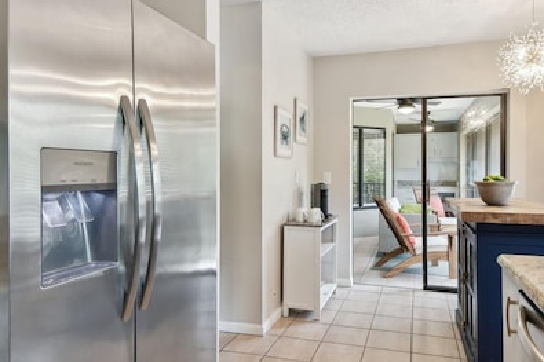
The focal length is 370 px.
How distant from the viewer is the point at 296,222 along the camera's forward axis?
3.41m

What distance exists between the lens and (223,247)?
3090 millimetres

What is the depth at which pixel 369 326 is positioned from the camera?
2.97m

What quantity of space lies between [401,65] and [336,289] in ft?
8.35

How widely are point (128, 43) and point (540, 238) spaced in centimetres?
219

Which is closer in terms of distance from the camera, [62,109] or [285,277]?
[62,109]

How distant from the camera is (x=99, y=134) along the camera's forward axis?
1200 millimetres

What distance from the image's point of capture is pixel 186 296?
5.16ft

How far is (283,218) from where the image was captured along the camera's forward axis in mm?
3393

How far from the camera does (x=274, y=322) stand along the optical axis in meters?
3.15

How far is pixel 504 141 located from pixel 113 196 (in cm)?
368

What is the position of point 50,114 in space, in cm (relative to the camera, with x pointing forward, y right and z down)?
(106, -57, -17)

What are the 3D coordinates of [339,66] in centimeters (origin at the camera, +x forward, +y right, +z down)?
(412, 79, -129)

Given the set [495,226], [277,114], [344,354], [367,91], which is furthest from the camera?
[367,91]

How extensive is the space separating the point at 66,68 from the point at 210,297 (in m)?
1.08

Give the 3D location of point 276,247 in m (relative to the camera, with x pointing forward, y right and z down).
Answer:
(3.24, 0.06, 0.58)

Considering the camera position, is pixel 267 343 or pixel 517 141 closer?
pixel 267 343

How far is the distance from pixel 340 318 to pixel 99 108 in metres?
2.69

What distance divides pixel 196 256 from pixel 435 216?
130 inches

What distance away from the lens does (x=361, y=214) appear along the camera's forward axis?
462 centimetres

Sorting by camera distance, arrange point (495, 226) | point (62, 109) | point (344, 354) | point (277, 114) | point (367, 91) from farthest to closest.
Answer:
point (367, 91) > point (277, 114) > point (344, 354) > point (495, 226) > point (62, 109)

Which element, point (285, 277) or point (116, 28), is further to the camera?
point (285, 277)

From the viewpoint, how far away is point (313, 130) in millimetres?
4203
